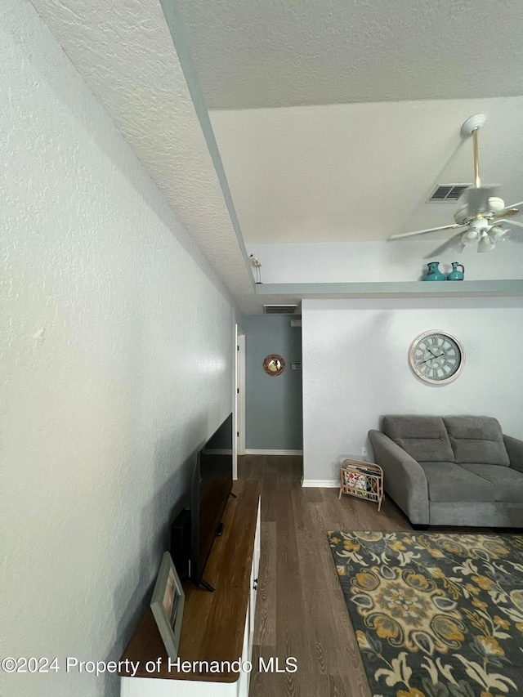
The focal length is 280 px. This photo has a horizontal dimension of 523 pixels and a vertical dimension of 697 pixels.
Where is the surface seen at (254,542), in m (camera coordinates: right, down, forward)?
(-0.04, 1.17, 1.67)

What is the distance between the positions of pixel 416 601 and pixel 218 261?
8.83ft

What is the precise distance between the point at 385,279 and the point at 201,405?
2929 millimetres

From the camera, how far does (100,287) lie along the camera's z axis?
2.73 feet

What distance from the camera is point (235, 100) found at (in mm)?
1604

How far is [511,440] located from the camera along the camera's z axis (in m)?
3.17

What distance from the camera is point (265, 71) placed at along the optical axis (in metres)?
1.43

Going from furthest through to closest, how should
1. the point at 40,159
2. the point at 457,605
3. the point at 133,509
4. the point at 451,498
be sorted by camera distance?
the point at 451,498 > the point at 457,605 > the point at 133,509 > the point at 40,159

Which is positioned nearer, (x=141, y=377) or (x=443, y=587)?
(x=141, y=377)

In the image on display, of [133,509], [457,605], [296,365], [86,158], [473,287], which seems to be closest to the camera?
[86,158]

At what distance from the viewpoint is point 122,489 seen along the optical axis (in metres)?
0.94

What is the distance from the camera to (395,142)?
1920 millimetres

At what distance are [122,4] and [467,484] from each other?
3.59 meters

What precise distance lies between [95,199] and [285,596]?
2.41 meters

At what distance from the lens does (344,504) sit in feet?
10.2

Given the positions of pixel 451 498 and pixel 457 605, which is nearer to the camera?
pixel 457 605

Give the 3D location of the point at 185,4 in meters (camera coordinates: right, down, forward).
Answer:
(-0.31, -1.41, 1.14)

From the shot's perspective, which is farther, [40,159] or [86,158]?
[86,158]

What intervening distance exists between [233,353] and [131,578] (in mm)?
2579

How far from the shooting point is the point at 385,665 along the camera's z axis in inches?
56.3

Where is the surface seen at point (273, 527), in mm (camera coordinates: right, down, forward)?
(112, 1689, 2633)

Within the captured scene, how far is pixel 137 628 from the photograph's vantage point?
38.5 inches

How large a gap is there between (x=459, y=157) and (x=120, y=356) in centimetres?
264
